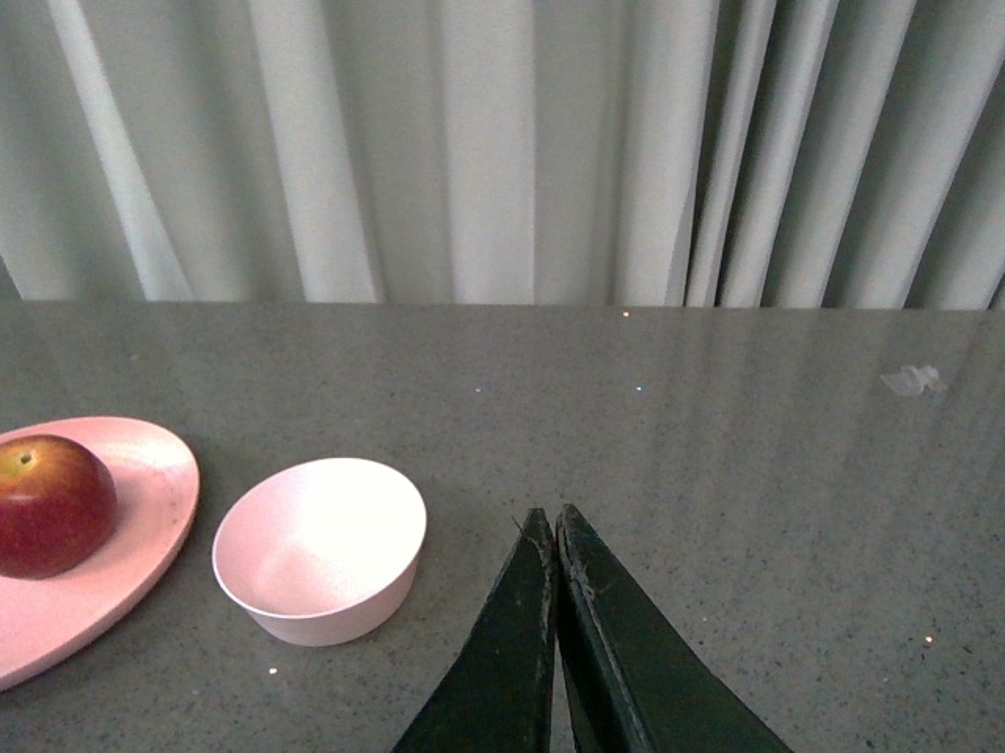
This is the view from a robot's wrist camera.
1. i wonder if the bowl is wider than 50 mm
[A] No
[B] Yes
[B]
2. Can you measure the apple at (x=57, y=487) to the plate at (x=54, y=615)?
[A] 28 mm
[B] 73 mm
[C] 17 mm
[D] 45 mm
[B]
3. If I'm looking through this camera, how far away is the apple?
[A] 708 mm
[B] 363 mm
[B]
